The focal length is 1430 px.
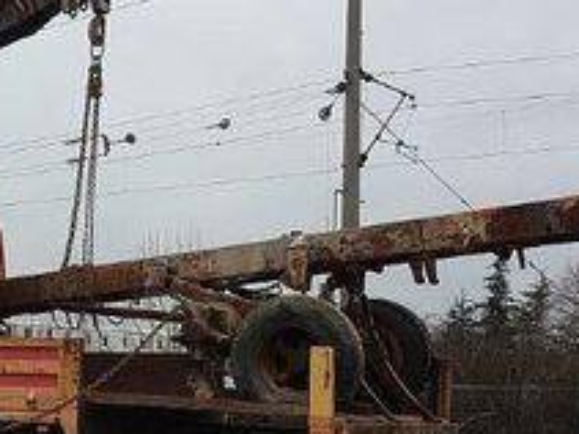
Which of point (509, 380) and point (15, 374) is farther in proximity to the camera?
point (509, 380)

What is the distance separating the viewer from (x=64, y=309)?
11.5 metres

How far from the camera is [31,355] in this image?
1012 cm

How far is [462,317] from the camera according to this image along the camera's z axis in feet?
117

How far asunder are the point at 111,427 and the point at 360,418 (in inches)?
78.9

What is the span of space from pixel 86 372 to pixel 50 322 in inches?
85.6

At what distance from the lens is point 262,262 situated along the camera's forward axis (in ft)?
33.7

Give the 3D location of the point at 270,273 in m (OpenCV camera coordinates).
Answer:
(-0.14, 0.40, 10.28)

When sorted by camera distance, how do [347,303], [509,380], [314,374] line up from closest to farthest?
[314,374] → [347,303] → [509,380]

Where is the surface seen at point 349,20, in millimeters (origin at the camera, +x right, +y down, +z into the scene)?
(813, -2734, 20616)

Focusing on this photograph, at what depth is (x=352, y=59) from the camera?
20432mm

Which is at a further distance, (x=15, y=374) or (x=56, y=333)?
(x=56, y=333)

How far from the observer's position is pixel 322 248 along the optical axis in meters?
10.1

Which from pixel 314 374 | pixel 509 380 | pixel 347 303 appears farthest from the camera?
pixel 509 380

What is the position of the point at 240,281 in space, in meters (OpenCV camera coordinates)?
(-0.36, 0.47, 10.48)

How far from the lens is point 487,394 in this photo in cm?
2077

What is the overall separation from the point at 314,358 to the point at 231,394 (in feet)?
3.93

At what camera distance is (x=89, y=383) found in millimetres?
10196

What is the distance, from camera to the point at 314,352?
908 cm

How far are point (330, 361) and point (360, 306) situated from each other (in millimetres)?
1700

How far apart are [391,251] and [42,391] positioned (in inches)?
103

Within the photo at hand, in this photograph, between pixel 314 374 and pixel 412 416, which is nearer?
pixel 314 374

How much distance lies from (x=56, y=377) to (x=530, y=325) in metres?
26.2
